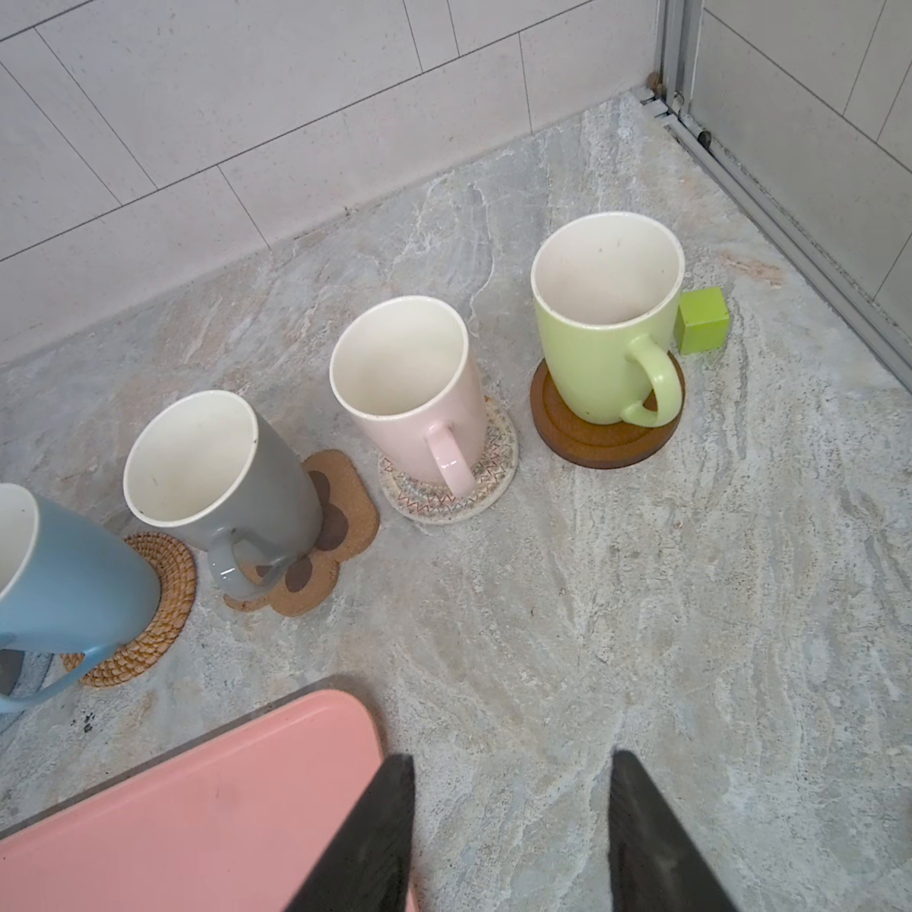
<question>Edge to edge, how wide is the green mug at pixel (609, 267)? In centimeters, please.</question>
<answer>Approximately 7.3 cm</answer>
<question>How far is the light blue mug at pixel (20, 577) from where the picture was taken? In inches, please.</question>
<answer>Approximately 10.7 in</answer>
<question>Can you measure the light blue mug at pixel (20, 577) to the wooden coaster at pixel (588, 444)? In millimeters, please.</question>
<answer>Approximately 334 mm</answer>
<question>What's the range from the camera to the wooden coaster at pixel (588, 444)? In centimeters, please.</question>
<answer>Approximately 35.4 cm</answer>
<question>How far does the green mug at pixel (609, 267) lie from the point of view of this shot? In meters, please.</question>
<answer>Approximately 0.319 m</answer>
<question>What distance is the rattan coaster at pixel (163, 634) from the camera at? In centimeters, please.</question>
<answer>Approximately 36.2 cm</answer>
